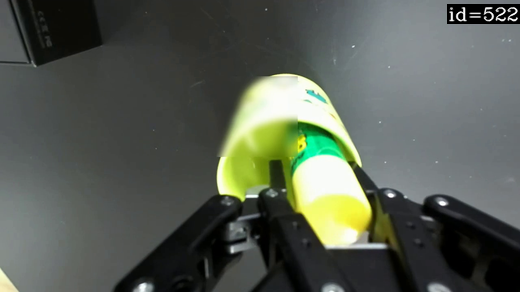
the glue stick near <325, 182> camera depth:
5 in
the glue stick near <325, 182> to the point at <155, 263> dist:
3 in
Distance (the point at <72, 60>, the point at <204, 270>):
9 in
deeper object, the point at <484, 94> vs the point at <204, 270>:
the point at <484, 94>
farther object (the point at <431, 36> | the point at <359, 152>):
the point at <359, 152>
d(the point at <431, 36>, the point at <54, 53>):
10 in
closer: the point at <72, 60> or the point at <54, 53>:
the point at <54, 53>
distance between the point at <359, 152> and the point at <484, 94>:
4 in
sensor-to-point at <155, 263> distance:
3 in
